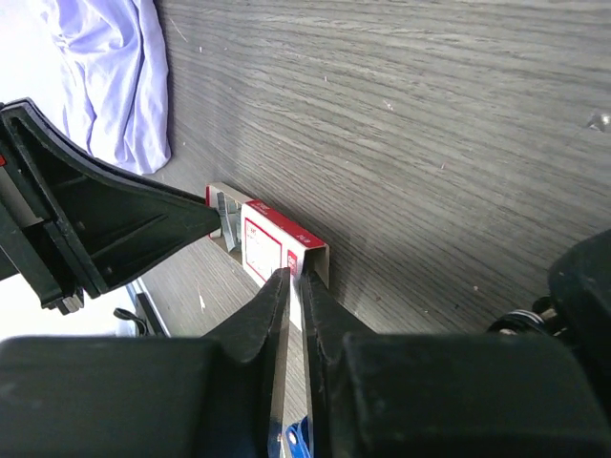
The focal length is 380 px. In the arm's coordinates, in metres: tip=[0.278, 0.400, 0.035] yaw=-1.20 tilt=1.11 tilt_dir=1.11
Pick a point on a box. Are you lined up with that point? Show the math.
Box: at (255, 234)
Going straight down, the gripper lands at: (297, 277)
Offset right in the image ≈ -0.039 m
Offset up in the image ≈ 0.013 m
Image right, in the arm's axes = (cos(yaw), sin(yaw)) = (cos(-1.20), sin(-1.20)) = (0.362, -0.932)
Image up, in the arm's axes = (-sin(yaw), cos(yaw)) = (0.932, 0.362)
Move = offset right × image right + offset up × image up = -0.039 × (0.362, -0.932) + 0.013 × (0.932, 0.362) = (-0.002, 0.041) m
Target = tip + move = (0.278, 0.400) + (-0.002, 0.041) = (0.276, 0.441) m
Distance to move = √((-0.002)² + 0.041²) = 0.041 m
Lined up (within 0.02 m)? 0.041 ≥ 0.02, so no
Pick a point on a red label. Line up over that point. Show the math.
Red label: at (289, 226)
Going straight down, the gripper lands at: (297, 277)
Offset right in the image ≈ -0.017 m
Offset up in the image ≈ 0.018 m
Image right, in the arm's axes = (cos(yaw), sin(yaw)) = (cos(-1.20), sin(-1.20)) = (0.362, -0.932)
Image up, in the arm's axes = (-sin(yaw), cos(yaw)) = (0.932, 0.362)
Move = offset right × image right + offset up × image up = -0.017 × (0.362, -0.932) + 0.018 × (0.932, 0.362) = (0.011, 0.022) m
Target = tip + move = (0.278, 0.400) + (0.011, 0.022) = (0.289, 0.422) m
Distance to move = √(0.011² + 0.022²) = 0.025 m
Lined up already (within 0.02 m)? 0.025 ≥ 0.02, so no
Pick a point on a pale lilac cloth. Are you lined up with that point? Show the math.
Pale lilac cloth: at (109, 40)
Going straight down, the gripper lands at: (297, 277)
Offset right in the image ≈ -0.232 m
Offset up in the image ≈ 0.149 m
Image right, in the arm's axes = (cos(yaw), sin(yaw)) = (cos(-1.20), sin(-1.20)) = (0.362, -0.932)
Image up, in the arm's axes = (-sin(yaw), cos(yaw)) = (0.932, 0.362)
Move = offset right × image right + offset up × image up = -0.232 × (0.362, -0.932) + 0.149 × (0.932, 0.362) = (0.055, 0.270) m
Target = tip + move = (0.278, 0.400) + (0.055, 0.270) = (0.333, 0.670) m
Distance to move = √(0.055² + 0.270²) = 0.276 m
Lined up (within 0.02 m)? 0.276 ≥ 0.02, so no
